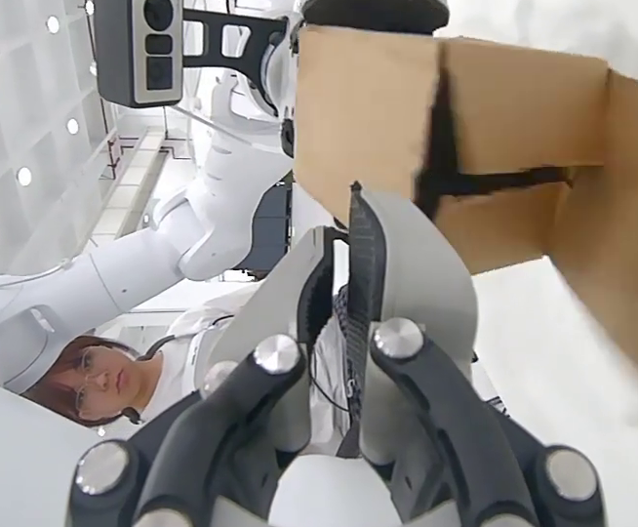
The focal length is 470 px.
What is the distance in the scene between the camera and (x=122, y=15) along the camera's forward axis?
8.34 inches

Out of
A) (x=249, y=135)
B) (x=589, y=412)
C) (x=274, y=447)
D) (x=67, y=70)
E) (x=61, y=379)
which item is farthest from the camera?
(x=67, y=70)

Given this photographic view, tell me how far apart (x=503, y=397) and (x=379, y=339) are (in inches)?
14.13

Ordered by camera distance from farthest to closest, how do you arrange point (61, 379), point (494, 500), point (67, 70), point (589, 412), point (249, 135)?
point (67, 70) → point (61, 379) → point (249, 135) → point (589, 412) → point (494, 500)

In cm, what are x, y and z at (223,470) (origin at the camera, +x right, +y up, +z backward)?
(-1.4, -3.0, -7.0)

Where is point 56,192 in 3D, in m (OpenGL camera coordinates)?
(-3.203, 0.875, -5.766)

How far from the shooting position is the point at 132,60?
0.22 metres

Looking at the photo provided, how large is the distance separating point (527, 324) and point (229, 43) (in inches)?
11.48

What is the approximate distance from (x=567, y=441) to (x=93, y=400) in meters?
0.94

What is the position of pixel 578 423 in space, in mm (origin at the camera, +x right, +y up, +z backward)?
(166, -103, -291)

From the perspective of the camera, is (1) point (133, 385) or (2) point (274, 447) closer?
(2) point (274, 447)

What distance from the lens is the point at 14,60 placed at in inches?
191.81

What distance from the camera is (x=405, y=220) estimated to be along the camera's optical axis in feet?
0.35

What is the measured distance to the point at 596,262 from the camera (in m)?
0.25

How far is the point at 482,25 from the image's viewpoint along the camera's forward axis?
1.180ft

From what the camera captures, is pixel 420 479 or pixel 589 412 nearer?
pixel 420 479

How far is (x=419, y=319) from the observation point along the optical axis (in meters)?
0.09

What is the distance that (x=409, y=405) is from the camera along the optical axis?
0.08 metres

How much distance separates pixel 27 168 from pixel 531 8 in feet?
19.94

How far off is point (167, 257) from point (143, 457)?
553mm

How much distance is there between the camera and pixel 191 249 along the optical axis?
586 mm

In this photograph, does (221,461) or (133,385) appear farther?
(133,385)

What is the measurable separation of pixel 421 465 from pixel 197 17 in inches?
10.65
